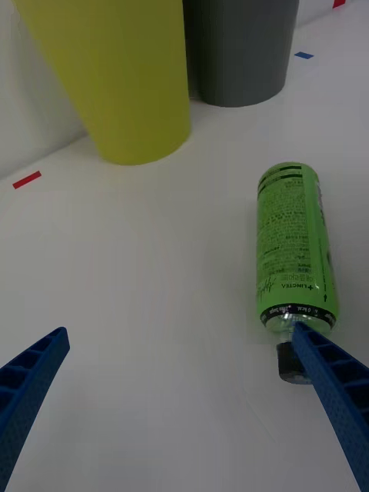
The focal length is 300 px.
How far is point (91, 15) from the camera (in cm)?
29.6
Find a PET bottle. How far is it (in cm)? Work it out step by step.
Pixel: (296, 246)
Edges: (256, 280), (332, 268)
Size in the image = √((332 − 256)² + (280 − 268)²) = 77 px
Real size ≈ 6.0 cm
Depth = focal length × real size ÷ size in the image = 300 × 6.0 ÷ 77 = 23.4 cm
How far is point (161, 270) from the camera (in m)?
0.324
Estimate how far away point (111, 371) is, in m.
0.265
